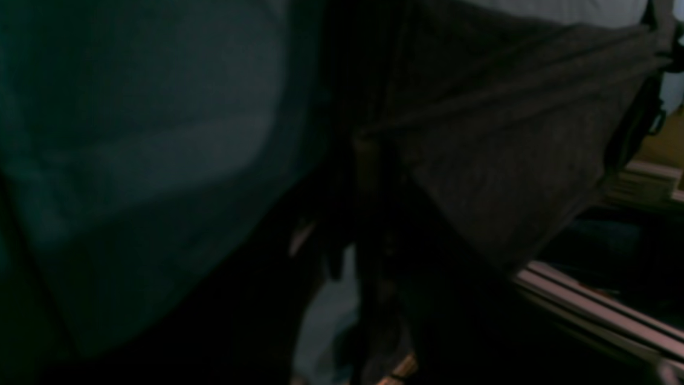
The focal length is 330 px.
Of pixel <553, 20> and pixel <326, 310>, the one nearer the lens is pixel <326, 310>.
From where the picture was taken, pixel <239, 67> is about 0.11 m away.
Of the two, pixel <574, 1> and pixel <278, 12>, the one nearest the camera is pixel <278, 12>.
